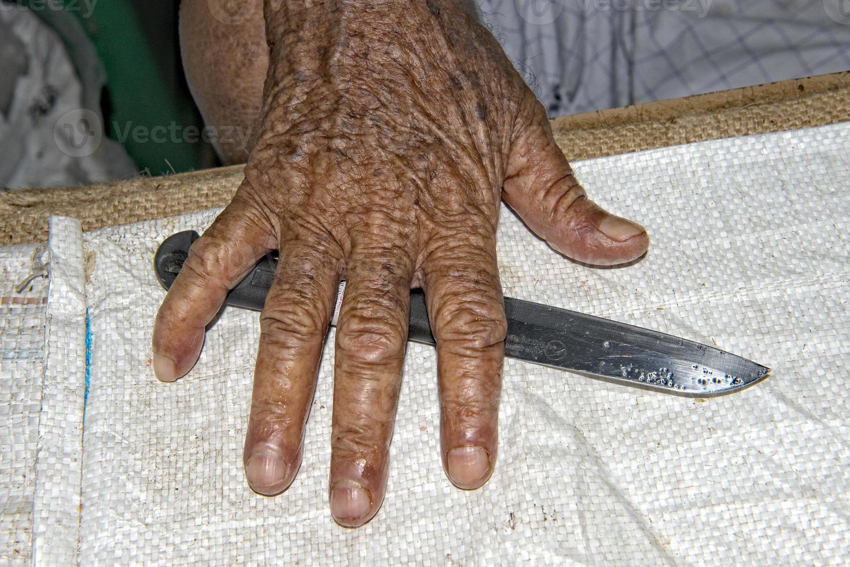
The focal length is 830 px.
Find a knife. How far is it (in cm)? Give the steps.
Location: (541, 337)
Edges: (154, 260), (761, 379)
Apparent size = √((761 − 154)² + (379 − 260)²) = 619 px
Real size ≈ 20.0 cm
Depth = focal length × real size / apparent size = 830 × 20.0 / 619 = 26.8 cm
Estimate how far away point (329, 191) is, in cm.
27.5
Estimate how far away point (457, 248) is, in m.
0.271
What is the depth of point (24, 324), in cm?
28.9
